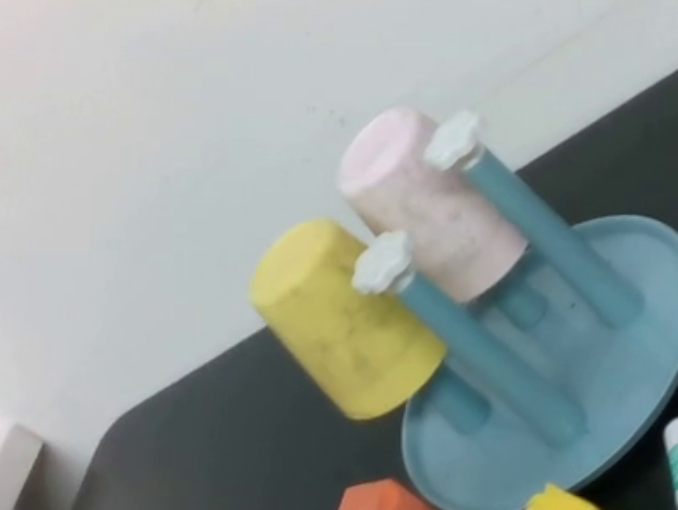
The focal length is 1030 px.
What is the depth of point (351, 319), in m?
0.400
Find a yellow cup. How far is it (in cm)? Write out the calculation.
Pixel: (363, 347)
Edges: (279, 241), (409, 396)
Apparent size = sqrt((409 - 279)**2 + (396 - 241)**2) = 202 px
Physical size ~ 8.5 cm
Depth = focal length * physical size / apparent size = 1030 * 8.5 / 202 = 43.3 cm
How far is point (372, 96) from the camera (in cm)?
55.8
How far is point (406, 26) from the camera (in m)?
0.530
